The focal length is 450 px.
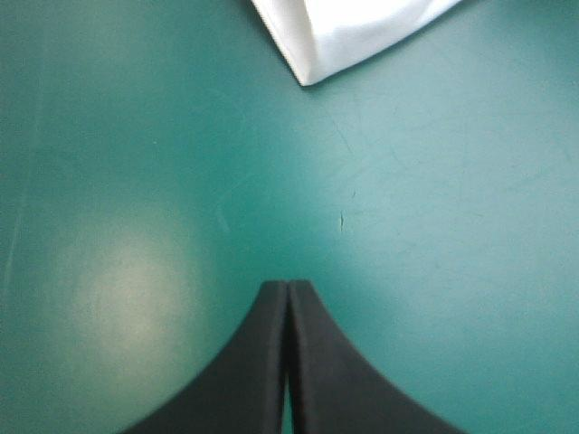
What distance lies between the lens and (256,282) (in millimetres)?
244

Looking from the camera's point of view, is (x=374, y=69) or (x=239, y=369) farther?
(x=374, y=69)

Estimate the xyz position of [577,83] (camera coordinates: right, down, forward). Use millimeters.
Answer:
(159, -61, 246)

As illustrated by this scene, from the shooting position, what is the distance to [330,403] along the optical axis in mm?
65

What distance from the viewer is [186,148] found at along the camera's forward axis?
10.00 inches

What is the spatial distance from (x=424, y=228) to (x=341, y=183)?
1.98 inches

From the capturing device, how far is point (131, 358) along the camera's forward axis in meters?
0.245

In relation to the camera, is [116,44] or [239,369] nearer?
[239,369]

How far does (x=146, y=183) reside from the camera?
253mm

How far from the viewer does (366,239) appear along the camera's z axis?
243mm

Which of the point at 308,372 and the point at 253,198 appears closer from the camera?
the point at 308,372

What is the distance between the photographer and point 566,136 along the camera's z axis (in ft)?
0.804

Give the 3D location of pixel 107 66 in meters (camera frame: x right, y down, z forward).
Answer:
(-0.103, -0.074, 0.261)

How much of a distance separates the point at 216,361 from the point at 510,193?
0.211 metres

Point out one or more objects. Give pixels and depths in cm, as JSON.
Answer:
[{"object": "T-shirt", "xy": [344, 35], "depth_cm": 22.8}, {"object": "pointed arch", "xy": [288, 287], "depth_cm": 11.0}]

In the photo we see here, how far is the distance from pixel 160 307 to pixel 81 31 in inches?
6.56

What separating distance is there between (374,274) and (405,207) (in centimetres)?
4.0

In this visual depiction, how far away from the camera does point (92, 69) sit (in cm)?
26.1
